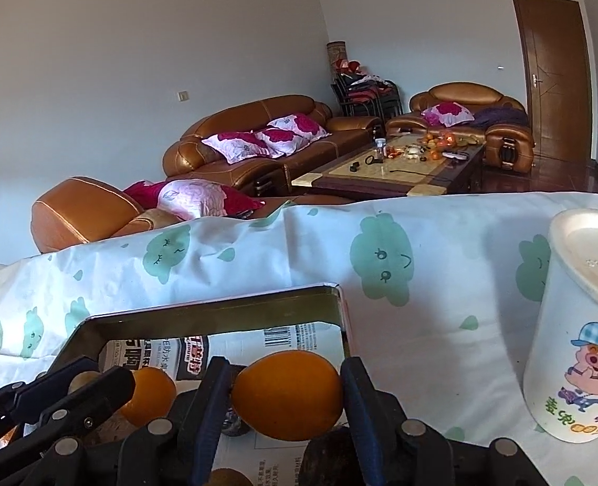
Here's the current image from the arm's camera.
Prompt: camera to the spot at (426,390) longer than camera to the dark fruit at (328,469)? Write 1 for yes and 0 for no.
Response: 1

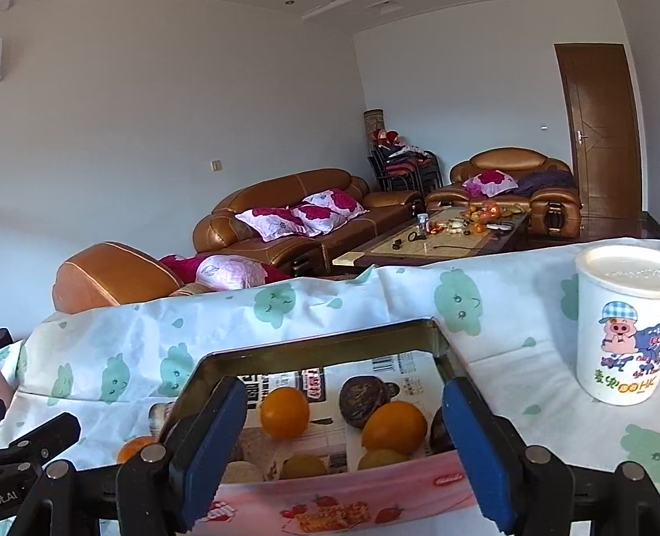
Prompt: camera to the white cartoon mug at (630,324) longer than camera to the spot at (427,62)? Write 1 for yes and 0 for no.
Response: 0

